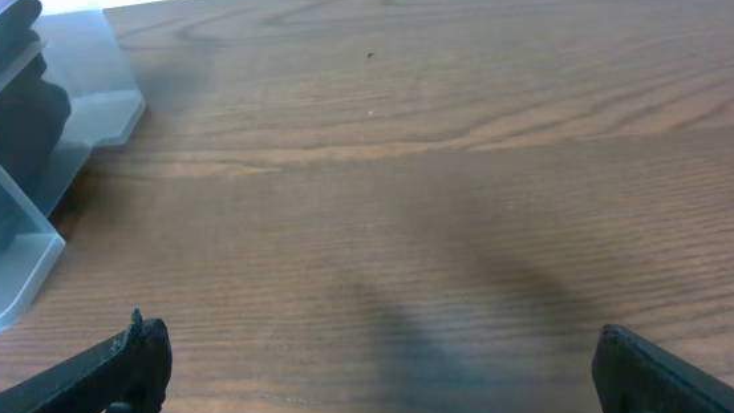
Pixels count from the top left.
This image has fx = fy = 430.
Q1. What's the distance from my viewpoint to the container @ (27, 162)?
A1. 311 mm

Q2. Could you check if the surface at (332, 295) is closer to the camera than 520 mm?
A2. yes

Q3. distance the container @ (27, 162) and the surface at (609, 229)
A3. 395 mm

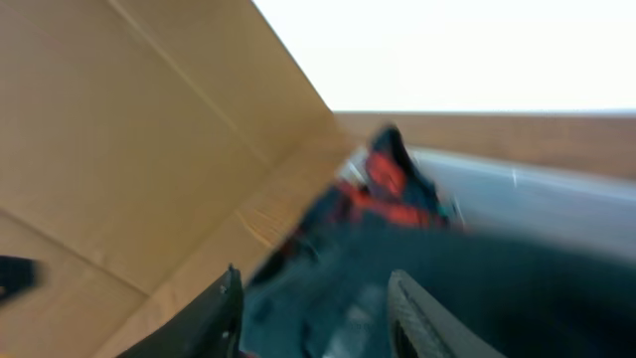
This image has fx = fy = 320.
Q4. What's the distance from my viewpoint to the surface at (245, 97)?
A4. 716 mm

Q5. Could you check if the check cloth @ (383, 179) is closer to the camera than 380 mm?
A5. yes

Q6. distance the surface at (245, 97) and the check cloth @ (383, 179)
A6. 528 mm

